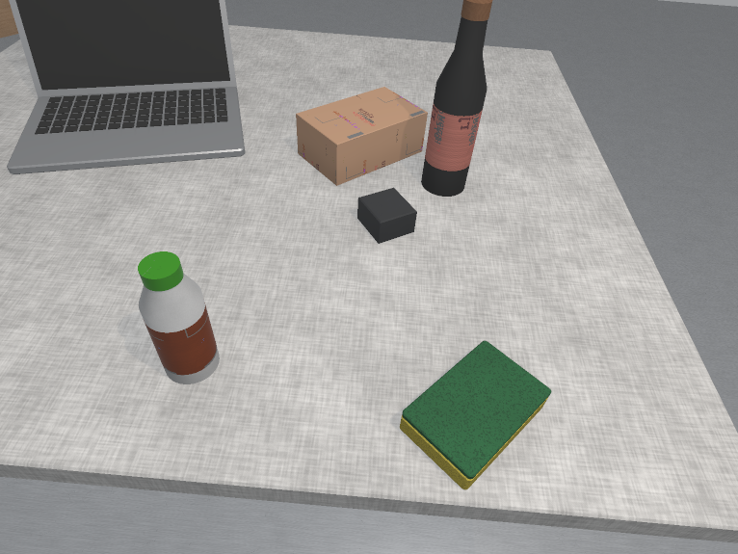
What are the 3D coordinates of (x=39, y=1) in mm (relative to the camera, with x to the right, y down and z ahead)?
(-480, -401, 722)

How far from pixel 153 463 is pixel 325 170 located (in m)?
0.42

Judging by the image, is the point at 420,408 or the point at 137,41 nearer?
the point at 420,408

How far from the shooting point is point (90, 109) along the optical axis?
749 millimetres

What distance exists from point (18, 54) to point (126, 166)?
17.98 inches

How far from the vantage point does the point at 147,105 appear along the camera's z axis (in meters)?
0.77

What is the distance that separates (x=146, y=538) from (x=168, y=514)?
6.2 centimetres

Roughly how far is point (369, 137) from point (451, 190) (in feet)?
0.42

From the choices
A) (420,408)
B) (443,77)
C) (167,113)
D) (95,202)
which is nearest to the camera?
(420,408)

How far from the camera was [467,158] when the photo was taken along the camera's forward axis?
631 mm

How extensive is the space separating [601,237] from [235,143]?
508mm

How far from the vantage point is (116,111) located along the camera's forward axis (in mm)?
749

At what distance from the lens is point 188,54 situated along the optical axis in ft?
2.61

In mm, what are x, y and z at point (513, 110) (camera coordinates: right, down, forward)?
(248, -285, 849)

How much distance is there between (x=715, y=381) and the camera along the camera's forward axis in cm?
151.5

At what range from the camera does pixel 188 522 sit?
3.784 ft

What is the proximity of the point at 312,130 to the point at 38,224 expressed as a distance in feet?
1.14

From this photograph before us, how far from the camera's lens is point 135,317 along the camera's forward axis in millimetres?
493

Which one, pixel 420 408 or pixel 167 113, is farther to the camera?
pixel 167 113

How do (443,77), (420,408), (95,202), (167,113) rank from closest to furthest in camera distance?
(420,408) < (443,77) < (95,202) < (167,113)

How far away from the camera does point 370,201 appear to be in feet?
1.94

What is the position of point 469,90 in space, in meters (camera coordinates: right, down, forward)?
(0.114, -0.211, 0.562)
